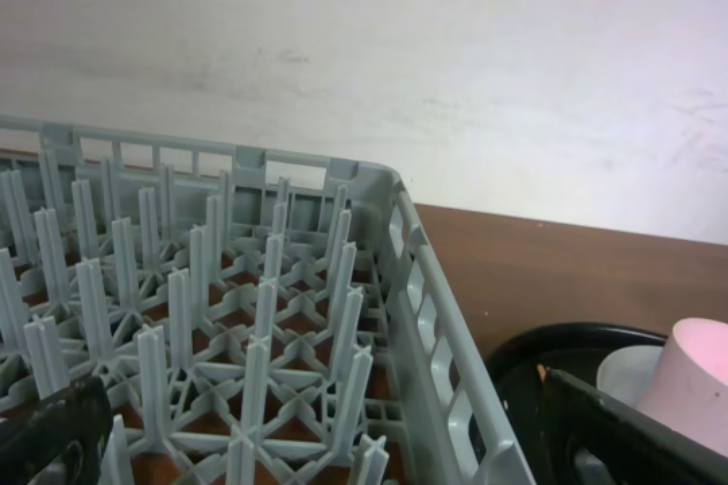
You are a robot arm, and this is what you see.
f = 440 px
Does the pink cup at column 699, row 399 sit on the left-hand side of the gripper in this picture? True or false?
False.
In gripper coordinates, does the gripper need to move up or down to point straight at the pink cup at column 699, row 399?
Down.
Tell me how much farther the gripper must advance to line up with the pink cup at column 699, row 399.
Approximately 11.1 cm.
